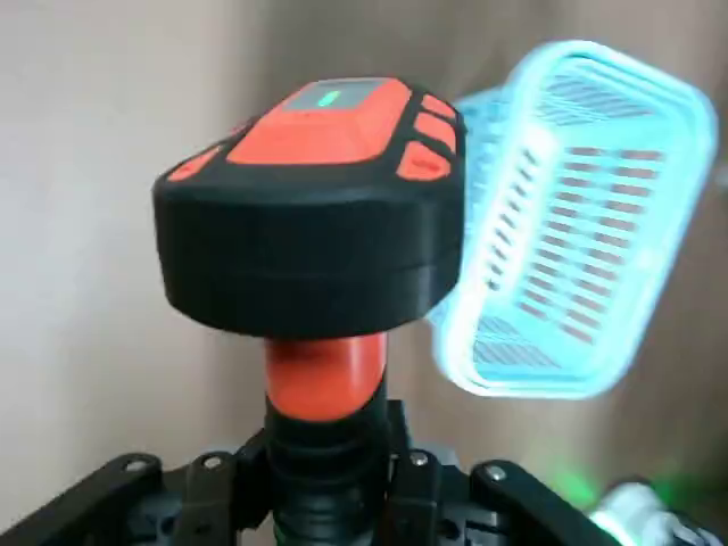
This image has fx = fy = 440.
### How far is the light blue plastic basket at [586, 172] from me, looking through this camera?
About 0.50 m

